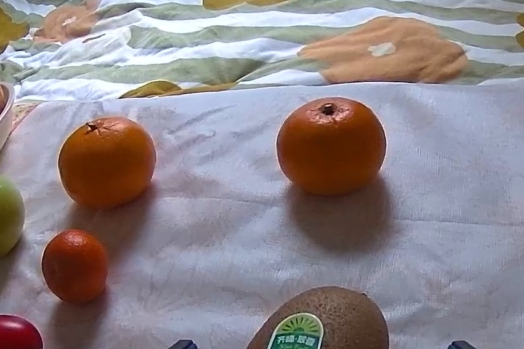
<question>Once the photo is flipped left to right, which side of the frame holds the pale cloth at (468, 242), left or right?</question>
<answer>Left</answer>
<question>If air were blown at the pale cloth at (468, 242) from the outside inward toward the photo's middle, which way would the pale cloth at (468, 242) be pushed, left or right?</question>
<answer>Left</answer>
